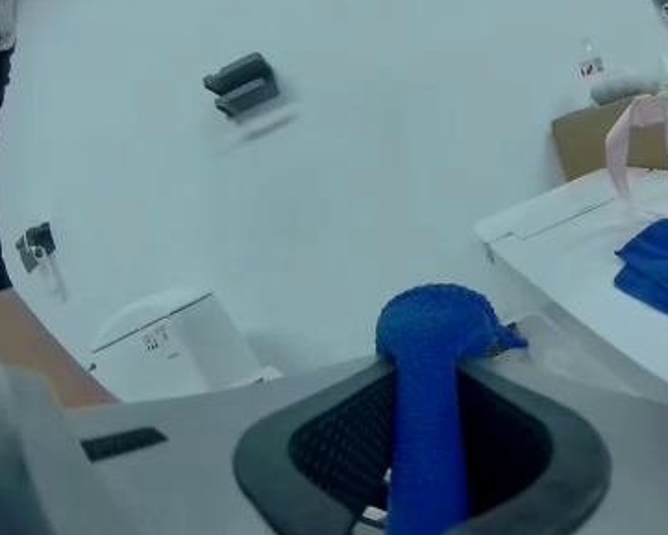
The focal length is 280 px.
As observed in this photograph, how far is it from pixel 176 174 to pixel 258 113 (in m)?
0.33

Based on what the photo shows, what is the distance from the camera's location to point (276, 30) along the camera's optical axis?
680 mm

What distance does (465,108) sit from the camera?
64.4 cm

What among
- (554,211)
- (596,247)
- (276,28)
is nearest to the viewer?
(596,247)

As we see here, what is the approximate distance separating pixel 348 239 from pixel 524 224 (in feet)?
1.63

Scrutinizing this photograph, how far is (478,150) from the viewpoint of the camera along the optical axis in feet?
2.21

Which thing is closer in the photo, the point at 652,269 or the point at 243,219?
the point at 652,269

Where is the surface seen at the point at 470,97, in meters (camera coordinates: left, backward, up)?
(-0.365, -0.631, 0.487)

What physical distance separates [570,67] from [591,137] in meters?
0.34

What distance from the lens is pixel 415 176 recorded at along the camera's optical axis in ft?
2.39

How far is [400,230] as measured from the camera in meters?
0.78

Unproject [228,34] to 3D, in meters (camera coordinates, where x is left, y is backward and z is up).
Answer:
(0.380, -0.708, 0.679)

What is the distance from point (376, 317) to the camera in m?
0.87

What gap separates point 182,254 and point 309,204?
1.528 ft

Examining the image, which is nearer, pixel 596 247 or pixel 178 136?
pixel 596 247

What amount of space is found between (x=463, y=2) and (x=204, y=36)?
0.82 meters

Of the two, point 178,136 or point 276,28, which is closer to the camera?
point 276,28

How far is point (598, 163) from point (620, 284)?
55.6 centimetres

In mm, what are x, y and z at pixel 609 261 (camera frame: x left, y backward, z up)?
(-302, -213, -7)

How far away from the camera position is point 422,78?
0.64 meters

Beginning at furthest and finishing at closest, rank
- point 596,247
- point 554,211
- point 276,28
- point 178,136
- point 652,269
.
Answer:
point 178,136
point 276,28
point 554,211
point 596,247
point 652,269

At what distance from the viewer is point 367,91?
0.69 metres

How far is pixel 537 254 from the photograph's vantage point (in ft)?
1.04
